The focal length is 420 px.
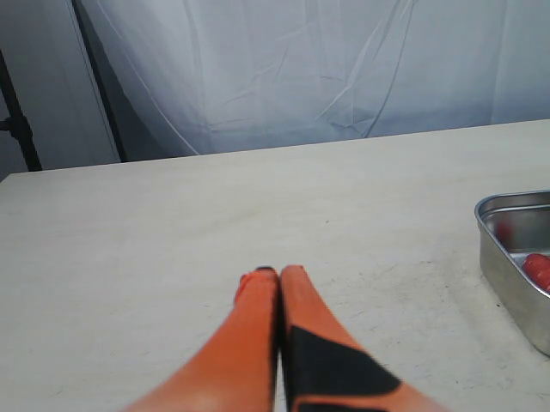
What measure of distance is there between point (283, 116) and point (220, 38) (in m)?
0.162

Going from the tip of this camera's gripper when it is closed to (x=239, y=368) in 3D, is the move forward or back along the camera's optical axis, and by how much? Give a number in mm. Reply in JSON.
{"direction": "back", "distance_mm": 50}

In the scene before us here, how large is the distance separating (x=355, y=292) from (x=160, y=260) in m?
0.208

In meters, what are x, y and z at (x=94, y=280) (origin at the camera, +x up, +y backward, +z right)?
(-0.095, -0.436, -0.183)

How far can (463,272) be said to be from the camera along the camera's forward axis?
39.7 centimetres

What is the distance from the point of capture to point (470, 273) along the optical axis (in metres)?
0.396

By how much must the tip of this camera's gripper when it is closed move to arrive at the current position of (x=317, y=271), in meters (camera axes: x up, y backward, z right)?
(-0.052, -0.297, 0.041)

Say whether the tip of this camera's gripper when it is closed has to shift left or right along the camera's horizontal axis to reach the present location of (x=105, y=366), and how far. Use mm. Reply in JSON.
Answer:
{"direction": "left", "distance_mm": 136}

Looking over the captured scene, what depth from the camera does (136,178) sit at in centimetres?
63.8

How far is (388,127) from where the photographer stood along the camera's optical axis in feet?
2.473

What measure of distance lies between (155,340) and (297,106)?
474mm

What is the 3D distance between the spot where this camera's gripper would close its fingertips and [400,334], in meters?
0.258

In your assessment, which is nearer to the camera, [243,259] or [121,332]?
[121,332]

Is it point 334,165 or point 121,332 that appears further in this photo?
point 334,165

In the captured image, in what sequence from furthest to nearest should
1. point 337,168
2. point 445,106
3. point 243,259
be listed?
point 445,106 > point 337,168 > point 243,259

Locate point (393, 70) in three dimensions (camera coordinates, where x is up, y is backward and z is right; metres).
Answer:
(0.193, -0.705, 0.198)

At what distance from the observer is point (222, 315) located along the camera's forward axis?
0.376 meters

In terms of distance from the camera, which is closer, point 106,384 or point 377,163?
point 106,384

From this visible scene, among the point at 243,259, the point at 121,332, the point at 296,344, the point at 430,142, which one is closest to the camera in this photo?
the point at 296,344

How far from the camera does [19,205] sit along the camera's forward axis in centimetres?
59.6

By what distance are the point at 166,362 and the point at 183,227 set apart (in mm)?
192

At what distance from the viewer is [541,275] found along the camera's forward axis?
34.7 centimetres

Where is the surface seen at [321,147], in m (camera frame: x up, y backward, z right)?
(0.064, -0.677, 0.077)

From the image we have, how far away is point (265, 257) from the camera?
443 mm

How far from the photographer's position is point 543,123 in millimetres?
683

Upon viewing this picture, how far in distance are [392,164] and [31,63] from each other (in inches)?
33.04

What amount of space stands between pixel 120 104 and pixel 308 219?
28.36 inches
